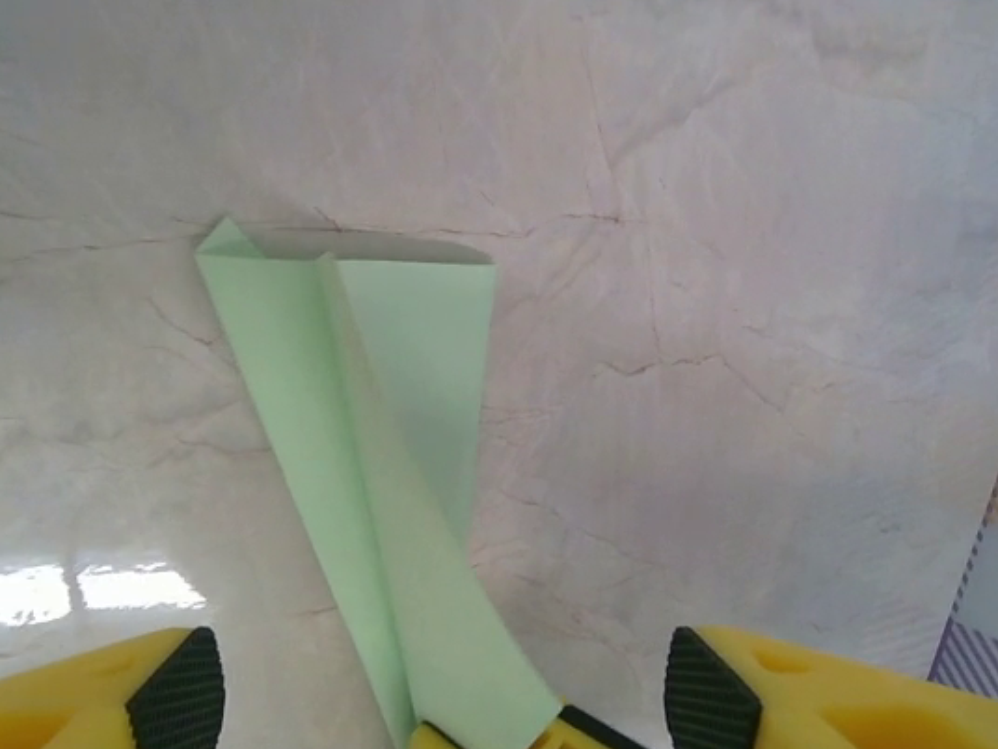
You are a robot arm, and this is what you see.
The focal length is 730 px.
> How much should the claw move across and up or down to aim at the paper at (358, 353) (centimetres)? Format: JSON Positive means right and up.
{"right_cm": -1.9, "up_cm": 0.3}
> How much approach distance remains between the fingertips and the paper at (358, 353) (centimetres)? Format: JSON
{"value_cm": 9.2}
